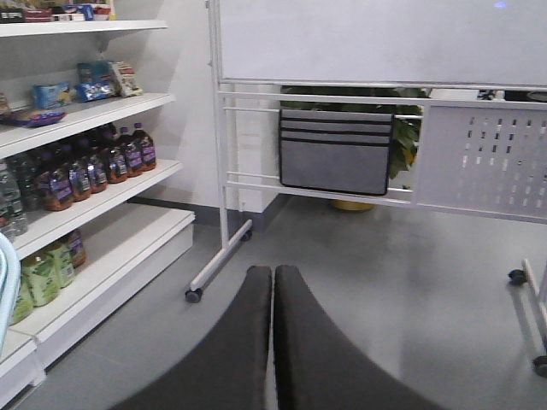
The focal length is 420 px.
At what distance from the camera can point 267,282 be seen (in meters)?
0.103

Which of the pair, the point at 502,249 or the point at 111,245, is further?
the point at 502,249

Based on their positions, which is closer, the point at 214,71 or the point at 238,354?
the point at 238,354

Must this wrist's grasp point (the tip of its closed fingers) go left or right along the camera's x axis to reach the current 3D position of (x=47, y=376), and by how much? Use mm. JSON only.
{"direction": "left", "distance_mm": 688}

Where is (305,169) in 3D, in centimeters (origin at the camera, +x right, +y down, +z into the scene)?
(12.8, -8.6, 155.4)

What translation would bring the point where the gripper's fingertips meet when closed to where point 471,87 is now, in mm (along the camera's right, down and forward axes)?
(599, -346, 1147)

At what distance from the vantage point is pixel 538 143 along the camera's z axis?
4.170ft

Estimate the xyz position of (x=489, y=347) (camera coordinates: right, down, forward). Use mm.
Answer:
(710, 502, 1381)

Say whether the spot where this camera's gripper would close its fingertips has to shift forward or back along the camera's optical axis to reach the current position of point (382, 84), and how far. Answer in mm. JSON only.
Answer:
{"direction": "forward", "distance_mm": 1235}

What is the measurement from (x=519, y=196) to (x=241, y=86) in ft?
3.593

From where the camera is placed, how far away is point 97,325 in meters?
1.524

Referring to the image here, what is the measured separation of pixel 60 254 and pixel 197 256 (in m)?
0.658

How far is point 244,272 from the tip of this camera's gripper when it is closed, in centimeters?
174.0

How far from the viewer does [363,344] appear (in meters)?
1.405

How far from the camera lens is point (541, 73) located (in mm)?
1205

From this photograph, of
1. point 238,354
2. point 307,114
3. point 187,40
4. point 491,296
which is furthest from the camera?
point 187,40

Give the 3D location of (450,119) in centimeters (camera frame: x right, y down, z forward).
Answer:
(56.4, -23.1, 132.8)

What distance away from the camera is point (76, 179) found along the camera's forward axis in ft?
4.856

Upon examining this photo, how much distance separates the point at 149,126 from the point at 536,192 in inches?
66.91

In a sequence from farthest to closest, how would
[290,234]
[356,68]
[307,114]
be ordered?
[290,234] → [307,114] → [356,68]

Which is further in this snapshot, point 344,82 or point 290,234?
point 290,234

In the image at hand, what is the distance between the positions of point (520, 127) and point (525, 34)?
0.265 m

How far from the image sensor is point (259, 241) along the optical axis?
208.1cm

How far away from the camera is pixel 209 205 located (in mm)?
2213

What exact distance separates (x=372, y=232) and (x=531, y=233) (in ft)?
2.547

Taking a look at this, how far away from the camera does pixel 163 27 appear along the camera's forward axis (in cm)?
171.1

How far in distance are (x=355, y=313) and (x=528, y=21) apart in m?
1.075
